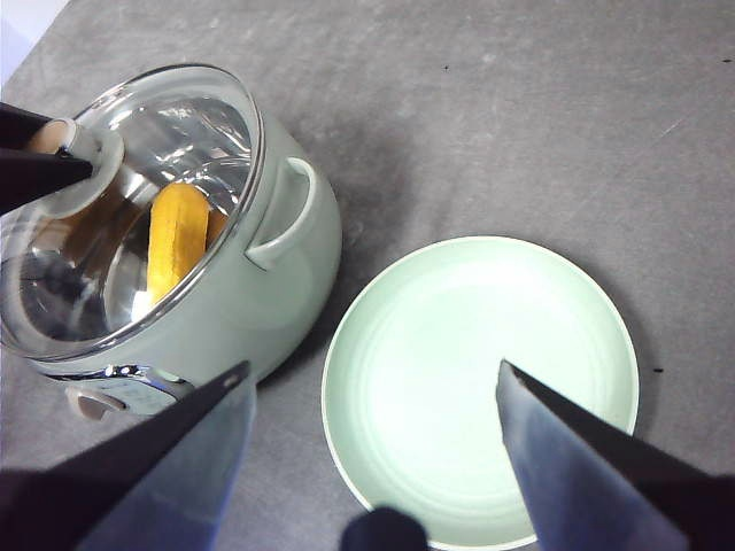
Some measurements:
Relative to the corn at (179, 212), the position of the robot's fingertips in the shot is lower.
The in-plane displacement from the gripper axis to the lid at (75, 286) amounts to 251 mm to the left and 94 mm down.
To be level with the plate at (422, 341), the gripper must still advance 220 mm.
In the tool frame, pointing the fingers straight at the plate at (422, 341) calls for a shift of 34 mm to the right and 111 mm down.
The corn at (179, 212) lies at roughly 415 mm from the camera.
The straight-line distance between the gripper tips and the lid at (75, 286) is 392 mm.
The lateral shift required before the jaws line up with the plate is 34 mm to the right.
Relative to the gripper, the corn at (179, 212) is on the left.
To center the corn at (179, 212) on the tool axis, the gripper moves 156 mm to the left and 32 mm down.
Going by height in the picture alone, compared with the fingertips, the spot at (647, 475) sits lower.
